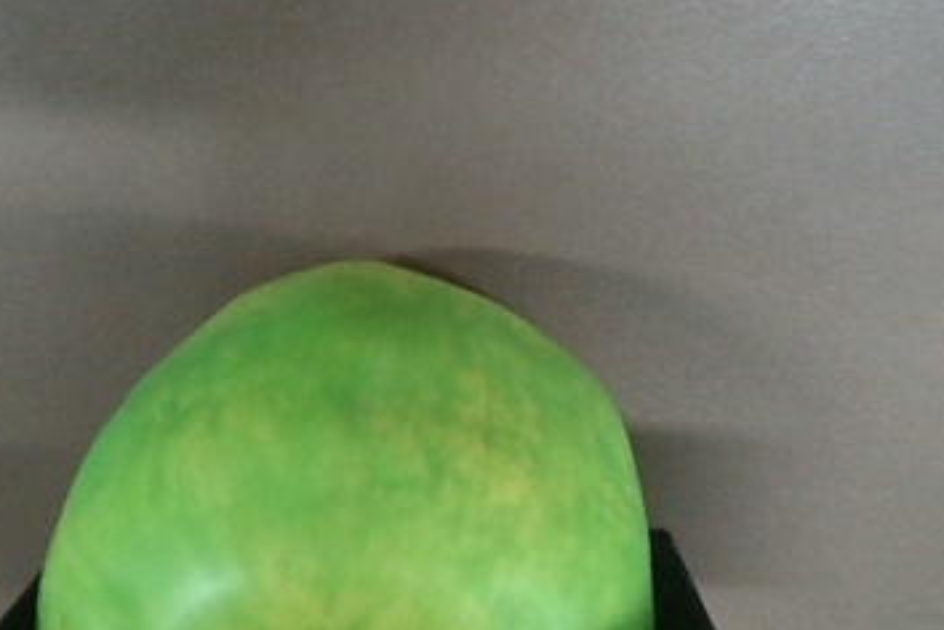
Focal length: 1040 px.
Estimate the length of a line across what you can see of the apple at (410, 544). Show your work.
Real size ≈ 6.8 cm
Edge pixels: (52, 544), (646, 544)
Size in pixels = 646 - 52 = 594 px
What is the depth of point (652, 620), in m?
0.122
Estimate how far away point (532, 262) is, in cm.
15.9
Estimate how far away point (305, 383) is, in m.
0.112
